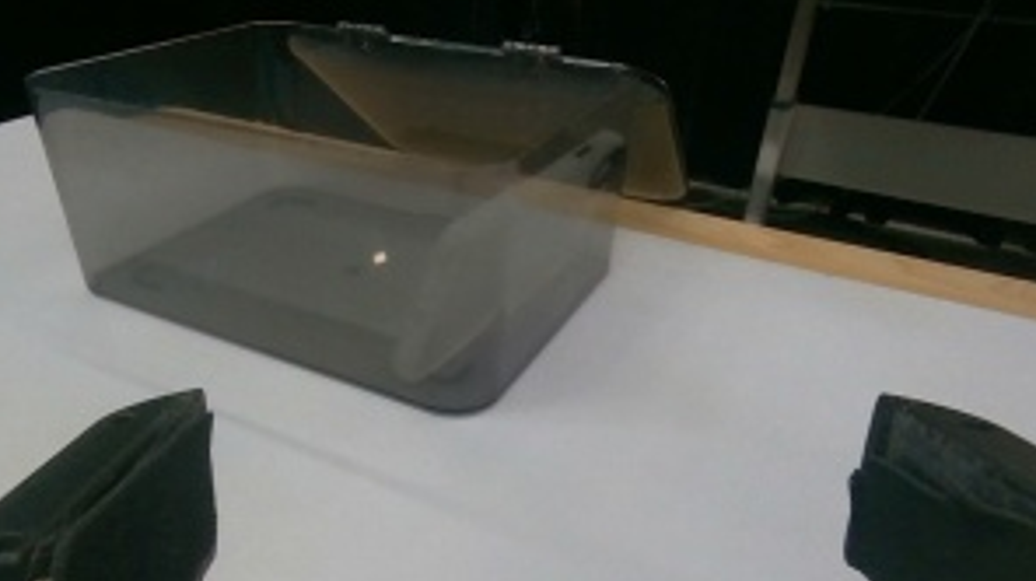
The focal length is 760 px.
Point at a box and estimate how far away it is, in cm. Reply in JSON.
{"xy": [337, 187], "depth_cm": 26.0}
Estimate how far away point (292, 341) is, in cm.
31.2
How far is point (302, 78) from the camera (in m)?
0.446
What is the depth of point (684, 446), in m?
0.282
